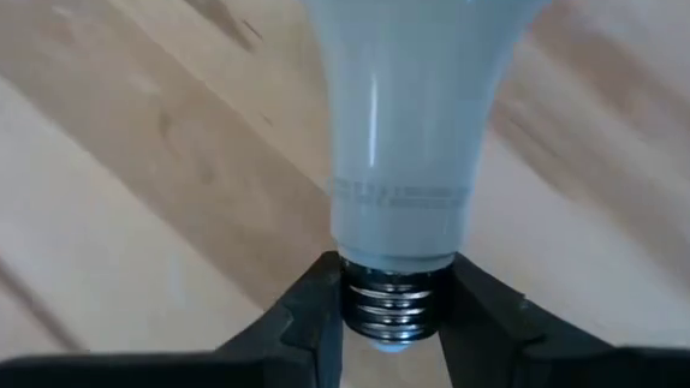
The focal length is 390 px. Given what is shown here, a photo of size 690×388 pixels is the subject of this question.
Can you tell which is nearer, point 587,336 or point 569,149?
point 587,336

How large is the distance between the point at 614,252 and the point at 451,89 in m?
0.098

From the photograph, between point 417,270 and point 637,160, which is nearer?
point 417,270

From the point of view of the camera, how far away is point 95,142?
0.459ft

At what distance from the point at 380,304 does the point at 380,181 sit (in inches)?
1.09

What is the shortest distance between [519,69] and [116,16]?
0.467 feet

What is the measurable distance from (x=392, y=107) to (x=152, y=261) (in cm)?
10.8

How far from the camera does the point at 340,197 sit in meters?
0.087

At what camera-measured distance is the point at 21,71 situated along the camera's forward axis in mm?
142

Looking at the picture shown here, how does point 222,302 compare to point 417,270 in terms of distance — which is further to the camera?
point 222,302

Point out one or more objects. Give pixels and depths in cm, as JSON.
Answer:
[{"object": "globe", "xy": [422, 57], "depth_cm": 7.3}]

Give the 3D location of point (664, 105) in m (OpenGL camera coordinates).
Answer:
(0.109, 0.030, -0.128)

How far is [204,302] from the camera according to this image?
137mm

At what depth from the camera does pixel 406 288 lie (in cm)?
8.5

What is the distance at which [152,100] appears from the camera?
5.46 inches

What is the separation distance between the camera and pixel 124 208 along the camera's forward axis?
0.139 m

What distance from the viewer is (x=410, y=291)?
0.280 feet

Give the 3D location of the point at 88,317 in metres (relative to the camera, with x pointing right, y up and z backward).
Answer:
(-0.092, -0.044, -0.140)
